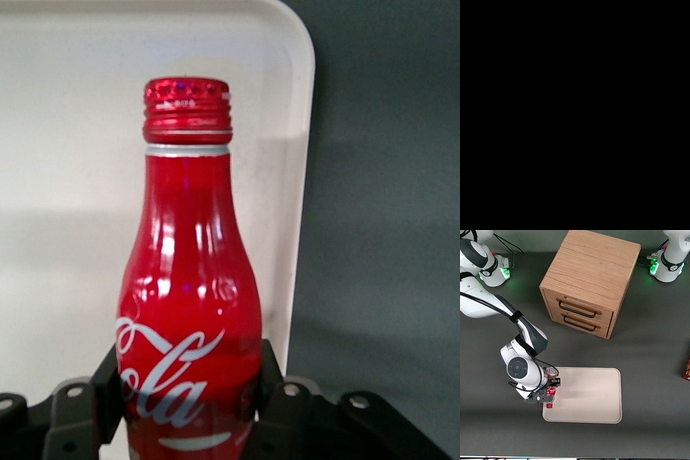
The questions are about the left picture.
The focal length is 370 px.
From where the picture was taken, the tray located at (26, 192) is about twenty-one centimetres away.
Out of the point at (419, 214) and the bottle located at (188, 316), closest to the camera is the bottle located at (188, 316).
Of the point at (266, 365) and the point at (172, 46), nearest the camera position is the point at (266, 365).
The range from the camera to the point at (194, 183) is ten centimetres.
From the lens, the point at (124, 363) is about eleven centimetres away.
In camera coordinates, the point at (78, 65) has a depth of twenty centimetres.
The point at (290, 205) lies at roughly twenty centimetres from the camera.
